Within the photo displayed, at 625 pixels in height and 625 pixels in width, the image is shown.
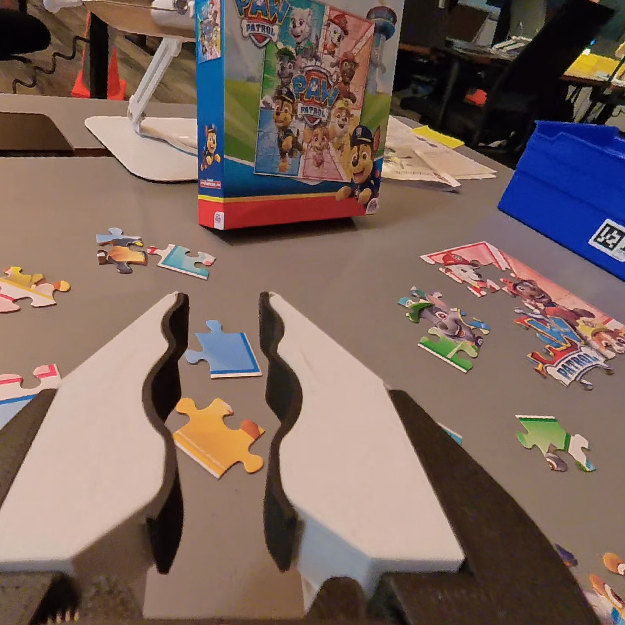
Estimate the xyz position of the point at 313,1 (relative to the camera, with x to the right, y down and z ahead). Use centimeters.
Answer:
(-0.5, -22.8, 36.1)

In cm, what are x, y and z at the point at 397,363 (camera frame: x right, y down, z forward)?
(5.3, 3.6, 31.8)

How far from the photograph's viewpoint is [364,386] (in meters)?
0.099

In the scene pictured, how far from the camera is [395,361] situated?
319 mm

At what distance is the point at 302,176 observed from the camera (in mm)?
398

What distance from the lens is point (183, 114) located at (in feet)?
1.971

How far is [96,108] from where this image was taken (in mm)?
533

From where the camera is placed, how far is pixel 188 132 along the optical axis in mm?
532

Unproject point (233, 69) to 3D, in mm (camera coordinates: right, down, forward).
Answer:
(-60, -171, 330)

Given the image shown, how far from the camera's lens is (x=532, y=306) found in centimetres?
44.8

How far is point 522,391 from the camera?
33.7cm

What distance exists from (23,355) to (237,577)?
6.10 inches

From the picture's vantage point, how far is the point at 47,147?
0.412m
